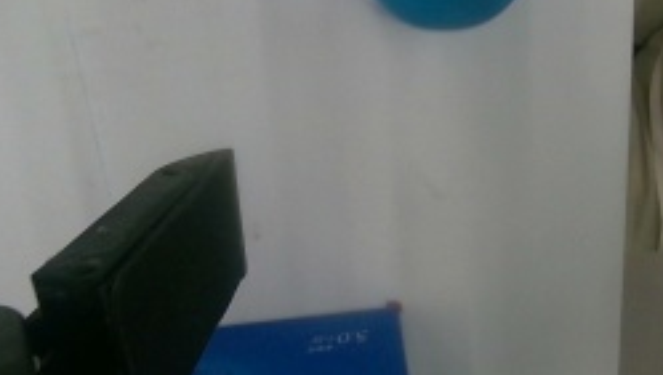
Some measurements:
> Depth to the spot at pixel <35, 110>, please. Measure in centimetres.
32.5
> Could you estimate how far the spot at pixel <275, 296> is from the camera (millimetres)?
360
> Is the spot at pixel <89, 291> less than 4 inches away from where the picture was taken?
yes
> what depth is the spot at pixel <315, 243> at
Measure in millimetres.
348
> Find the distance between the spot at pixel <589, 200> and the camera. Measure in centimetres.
33.4
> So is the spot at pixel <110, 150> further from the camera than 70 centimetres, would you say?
no
